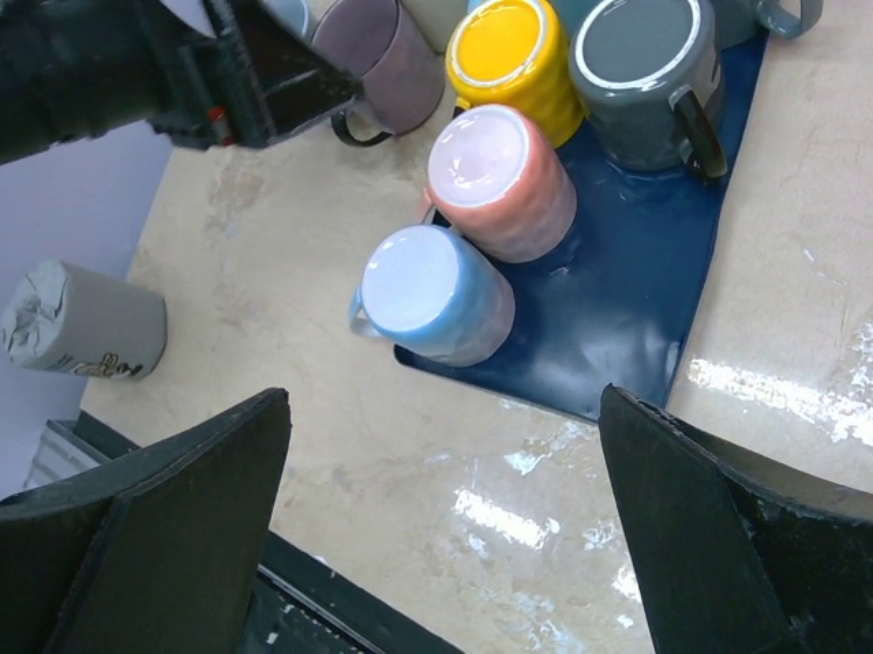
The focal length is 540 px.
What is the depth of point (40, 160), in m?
0.57
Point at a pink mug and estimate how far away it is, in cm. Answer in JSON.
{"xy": [498, 183], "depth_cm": 33.3}
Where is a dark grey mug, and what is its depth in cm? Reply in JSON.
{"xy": [644, 55], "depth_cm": 30.8}
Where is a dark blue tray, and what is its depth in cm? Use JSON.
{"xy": [607, 303], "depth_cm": 37.7}
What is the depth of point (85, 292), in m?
0.52
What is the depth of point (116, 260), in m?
0.66
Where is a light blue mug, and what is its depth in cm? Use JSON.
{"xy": [431, 296], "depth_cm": 33.7}
